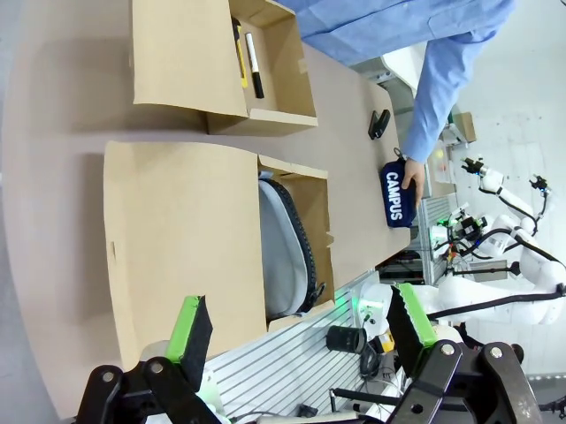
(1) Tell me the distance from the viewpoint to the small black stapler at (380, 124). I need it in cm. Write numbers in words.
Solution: Ninety-six centimetres
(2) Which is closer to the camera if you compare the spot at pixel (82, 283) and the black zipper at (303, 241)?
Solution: The spot at pixel (82, 283)
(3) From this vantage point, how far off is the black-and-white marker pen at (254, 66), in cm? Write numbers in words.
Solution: Fifty-five centimetres
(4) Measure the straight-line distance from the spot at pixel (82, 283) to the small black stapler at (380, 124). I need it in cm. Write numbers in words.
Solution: Ninety-two centimetres
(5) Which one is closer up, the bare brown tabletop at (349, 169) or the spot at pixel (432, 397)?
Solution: The spot at pixel (432, 397)
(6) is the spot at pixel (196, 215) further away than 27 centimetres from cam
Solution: Yes
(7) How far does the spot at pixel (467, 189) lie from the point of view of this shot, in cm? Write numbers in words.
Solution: Two hundred fifty-six centimetres
